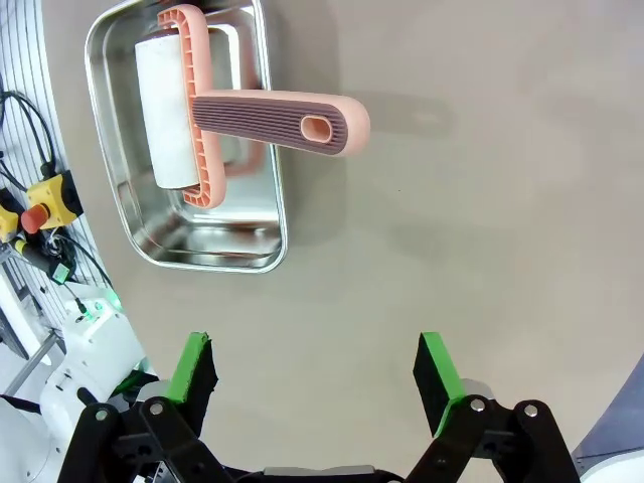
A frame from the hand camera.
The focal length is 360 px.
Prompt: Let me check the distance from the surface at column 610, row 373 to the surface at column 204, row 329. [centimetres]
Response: 45.5 cm

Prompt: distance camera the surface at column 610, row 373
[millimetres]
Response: 296 mm

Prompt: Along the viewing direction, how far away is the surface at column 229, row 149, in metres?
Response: 0.256 m

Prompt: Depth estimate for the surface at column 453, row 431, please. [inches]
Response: 3.3 in

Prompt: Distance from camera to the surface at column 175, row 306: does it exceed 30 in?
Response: no

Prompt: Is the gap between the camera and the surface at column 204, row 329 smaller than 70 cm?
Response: yes

